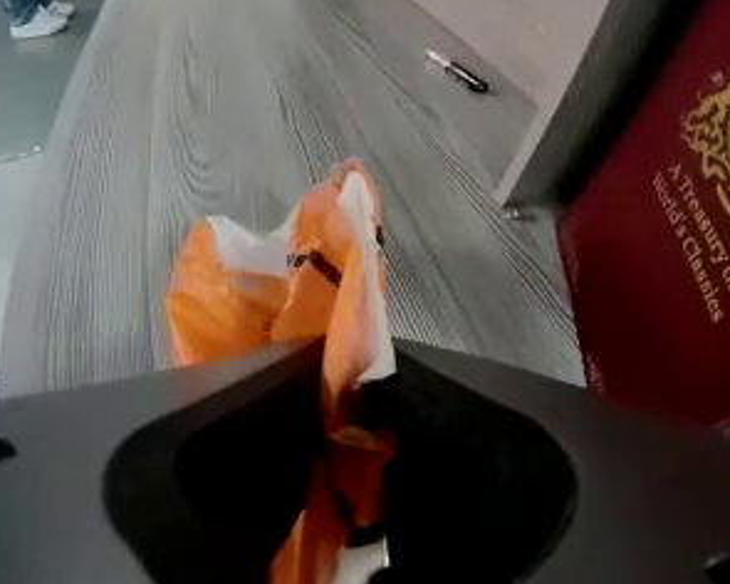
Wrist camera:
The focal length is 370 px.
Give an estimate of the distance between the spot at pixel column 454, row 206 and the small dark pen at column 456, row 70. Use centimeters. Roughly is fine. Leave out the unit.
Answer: 19
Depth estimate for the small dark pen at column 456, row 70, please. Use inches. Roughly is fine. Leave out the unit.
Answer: 13
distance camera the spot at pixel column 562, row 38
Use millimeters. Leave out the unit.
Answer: 266
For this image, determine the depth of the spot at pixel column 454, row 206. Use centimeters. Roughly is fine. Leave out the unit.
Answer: 25
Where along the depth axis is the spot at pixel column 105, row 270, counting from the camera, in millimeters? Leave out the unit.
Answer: 196
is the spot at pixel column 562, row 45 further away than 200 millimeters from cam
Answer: yes
